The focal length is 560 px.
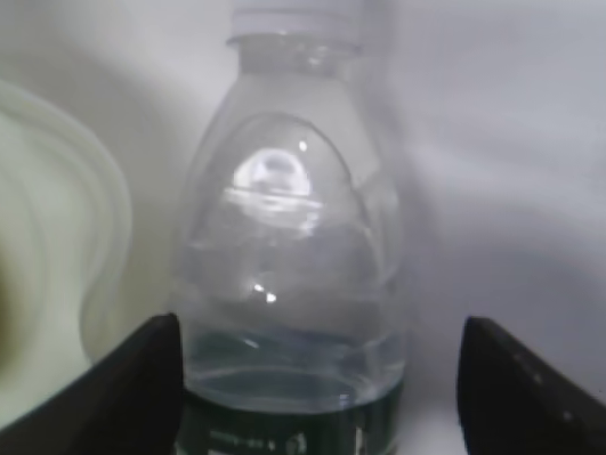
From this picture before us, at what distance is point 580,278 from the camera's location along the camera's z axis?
0.155 m

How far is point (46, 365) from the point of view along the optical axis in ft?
0.627

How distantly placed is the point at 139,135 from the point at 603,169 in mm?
133

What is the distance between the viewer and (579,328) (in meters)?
0.157

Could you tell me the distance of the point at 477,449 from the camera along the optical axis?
110mm

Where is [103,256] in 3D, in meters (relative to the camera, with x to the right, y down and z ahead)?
(-0.064, 0.009, 0.182)

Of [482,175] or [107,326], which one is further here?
[107,326]

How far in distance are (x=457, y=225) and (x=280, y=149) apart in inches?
2.14

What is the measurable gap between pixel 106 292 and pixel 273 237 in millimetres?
66

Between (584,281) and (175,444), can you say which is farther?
(584,281)

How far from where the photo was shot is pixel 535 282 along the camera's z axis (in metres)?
0.157

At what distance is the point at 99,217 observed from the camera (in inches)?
7.10

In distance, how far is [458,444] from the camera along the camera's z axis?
169 millimetres

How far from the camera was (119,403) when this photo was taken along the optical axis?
8.8 cm

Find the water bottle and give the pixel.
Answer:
(290,285)

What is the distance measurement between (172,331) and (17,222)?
0.101 meters

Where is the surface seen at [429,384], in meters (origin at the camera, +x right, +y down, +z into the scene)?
(0.037, 0.047, 0.168)

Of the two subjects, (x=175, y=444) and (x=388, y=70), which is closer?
(x=175, y=444)
